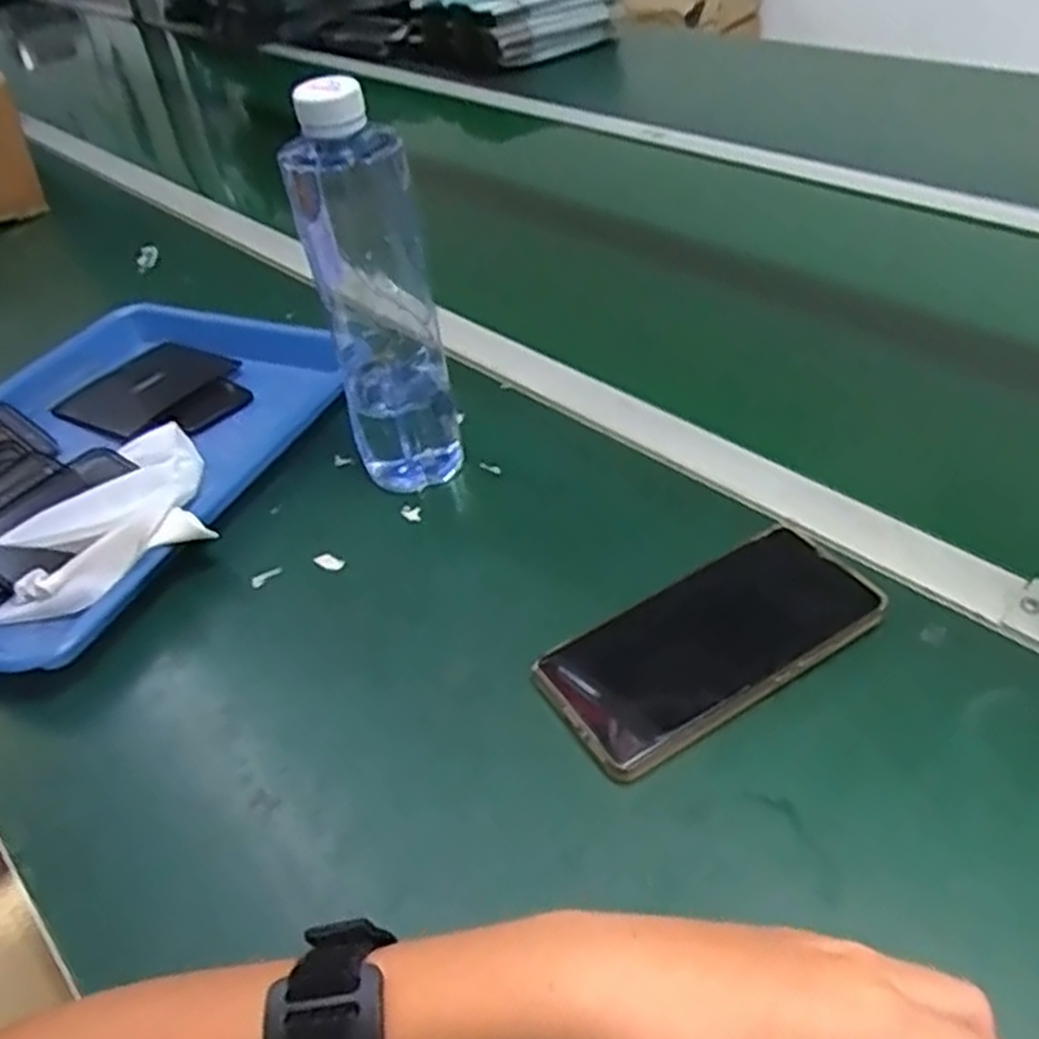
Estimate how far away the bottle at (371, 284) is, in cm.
48.0
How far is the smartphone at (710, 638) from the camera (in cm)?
41.6
